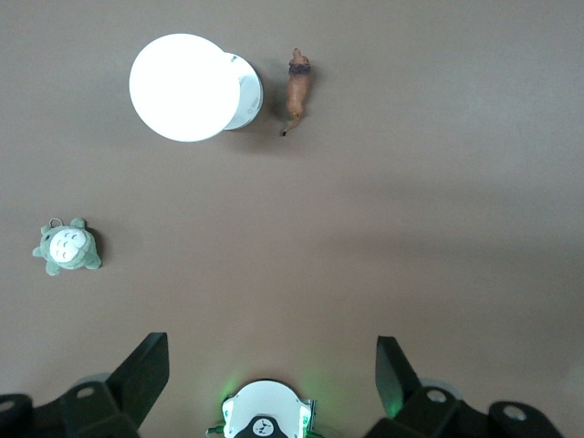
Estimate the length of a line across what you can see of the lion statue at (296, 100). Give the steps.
Physical size: about 12.3 cm
Edges: (293, 128), (302, 54)
Size in pixels = sqrt((302 - 293)^2 + (128 - 54)^2) = 75 px
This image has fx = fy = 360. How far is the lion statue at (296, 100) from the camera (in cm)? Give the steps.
Distance from the camera = focal length * physical size / size in pixels = 360 * 12.3 / 75 = 59.0 cm
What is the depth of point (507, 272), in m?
0.668
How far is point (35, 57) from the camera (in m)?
0.583
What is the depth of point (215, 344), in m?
0.719
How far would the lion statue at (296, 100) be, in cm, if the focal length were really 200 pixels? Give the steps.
Distance from the camera = focal length * physical size / size in pixels = 200 * 12.3 / 75 = 32.8 cm
